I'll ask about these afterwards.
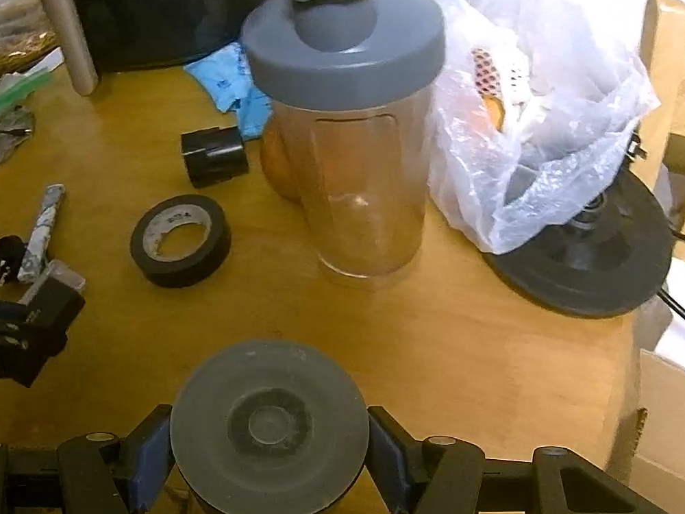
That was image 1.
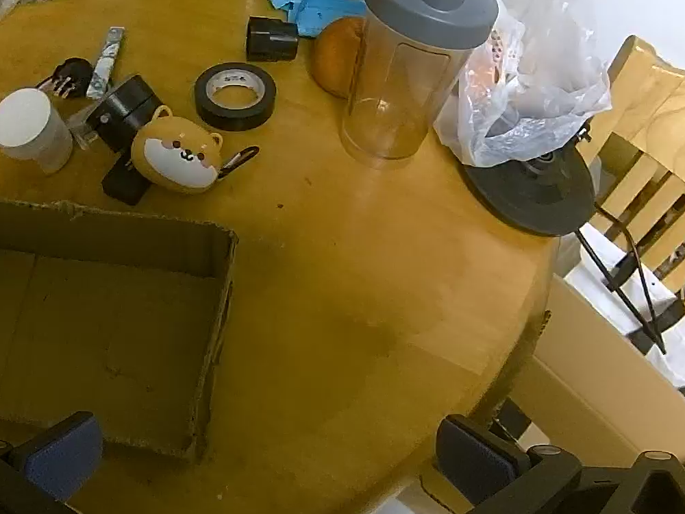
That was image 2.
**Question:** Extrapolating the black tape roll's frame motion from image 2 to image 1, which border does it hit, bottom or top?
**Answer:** bottom

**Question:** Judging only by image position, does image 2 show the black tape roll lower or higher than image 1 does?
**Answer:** higher

